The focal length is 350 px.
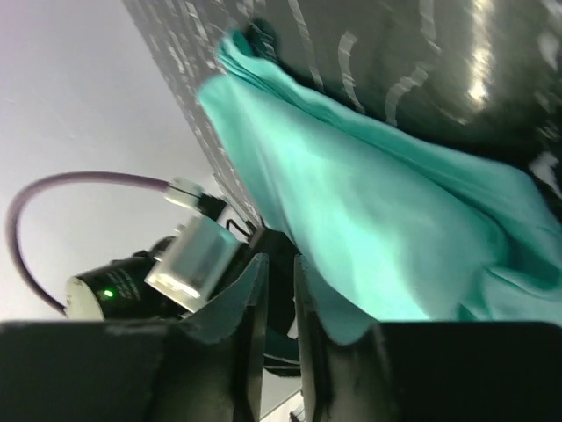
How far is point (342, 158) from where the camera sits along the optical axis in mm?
145

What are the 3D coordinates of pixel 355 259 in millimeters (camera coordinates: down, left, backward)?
(22, -34, -166)

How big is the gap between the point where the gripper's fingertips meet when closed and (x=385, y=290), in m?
0.049

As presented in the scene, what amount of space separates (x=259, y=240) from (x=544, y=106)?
0.189m

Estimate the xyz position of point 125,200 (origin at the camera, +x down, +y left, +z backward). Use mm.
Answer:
(-34, 364, -782)

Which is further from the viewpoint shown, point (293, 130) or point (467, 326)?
point (293, 130)

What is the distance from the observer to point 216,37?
247 millimetres

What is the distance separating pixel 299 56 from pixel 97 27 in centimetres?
61.3

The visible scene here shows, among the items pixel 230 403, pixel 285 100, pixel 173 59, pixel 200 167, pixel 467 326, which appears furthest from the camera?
pixel 200 167

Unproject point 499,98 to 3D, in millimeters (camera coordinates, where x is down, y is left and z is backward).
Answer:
(-29, -53, -83)

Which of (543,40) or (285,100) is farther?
(285,100)

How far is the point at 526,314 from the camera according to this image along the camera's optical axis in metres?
0.102

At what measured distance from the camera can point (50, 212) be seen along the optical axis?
2.357ft

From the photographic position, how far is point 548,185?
8.4 centimetres

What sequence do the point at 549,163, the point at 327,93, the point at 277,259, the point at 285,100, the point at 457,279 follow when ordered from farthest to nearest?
the point at 277,259 → the point at 285,100 → the point at 327,93 → the point at 457,279 → the point at 549,163

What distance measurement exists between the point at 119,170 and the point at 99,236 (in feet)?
0.564

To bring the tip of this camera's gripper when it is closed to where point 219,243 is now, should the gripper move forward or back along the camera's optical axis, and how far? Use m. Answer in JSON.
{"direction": "forward", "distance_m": 0.065}

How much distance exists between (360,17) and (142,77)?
2.191 ft

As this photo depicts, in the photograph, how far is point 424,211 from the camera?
0.118 meters

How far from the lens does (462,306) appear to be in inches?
4.75

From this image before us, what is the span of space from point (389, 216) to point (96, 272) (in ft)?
0.719

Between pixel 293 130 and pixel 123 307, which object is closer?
pixel 293 130

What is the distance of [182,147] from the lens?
2.556 feet

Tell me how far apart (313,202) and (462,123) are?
0.090 m

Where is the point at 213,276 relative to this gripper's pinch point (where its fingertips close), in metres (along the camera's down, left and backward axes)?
(0.019, 0.042, -0.066)

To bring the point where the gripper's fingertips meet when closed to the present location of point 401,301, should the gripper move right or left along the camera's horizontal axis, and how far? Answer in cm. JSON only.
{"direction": "right", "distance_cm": 5.1}

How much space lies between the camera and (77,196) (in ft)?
2.395
